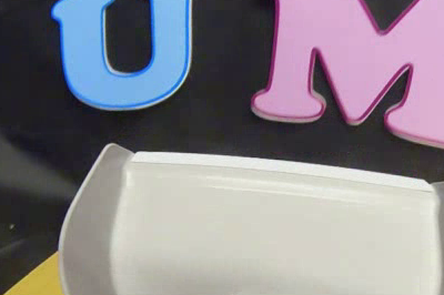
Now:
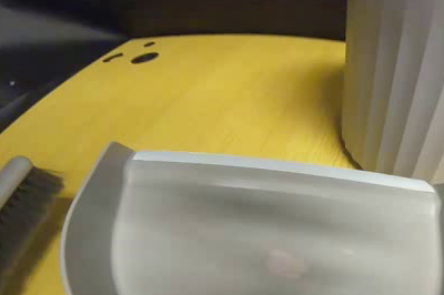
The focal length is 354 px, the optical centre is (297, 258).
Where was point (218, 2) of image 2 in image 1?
hidden
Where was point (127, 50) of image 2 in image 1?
hidden
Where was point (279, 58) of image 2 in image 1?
hidden
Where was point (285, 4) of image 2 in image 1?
hidden
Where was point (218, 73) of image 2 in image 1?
hidden
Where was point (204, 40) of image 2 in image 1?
hidden
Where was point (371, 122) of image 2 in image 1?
out of view
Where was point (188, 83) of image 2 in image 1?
hidden
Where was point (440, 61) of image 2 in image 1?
out of view
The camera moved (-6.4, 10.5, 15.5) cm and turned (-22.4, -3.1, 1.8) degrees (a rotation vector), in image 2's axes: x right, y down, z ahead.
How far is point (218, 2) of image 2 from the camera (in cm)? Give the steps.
Match in image 1: hidden, so can't triangulate
Depth by eye ≈ 43.7 cm
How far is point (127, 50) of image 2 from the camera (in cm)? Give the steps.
Match in image 1: hidden, so can't triangulate
Depth by eye ≈ 52.1 cm
